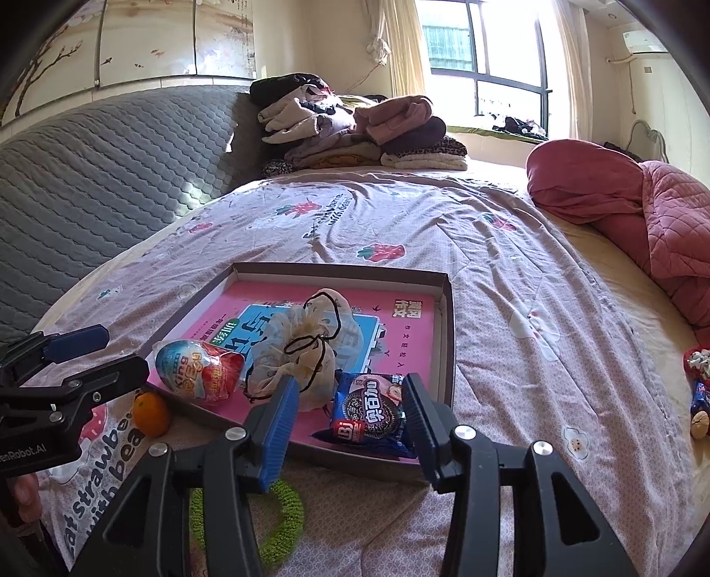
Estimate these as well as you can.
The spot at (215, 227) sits 23.2 inches from the camera.
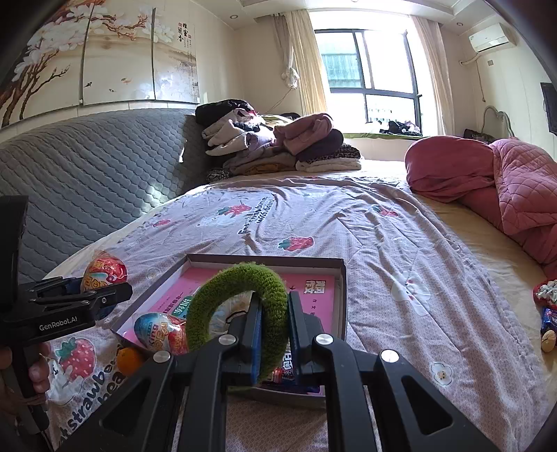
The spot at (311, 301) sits 11.4 inches from the camera.
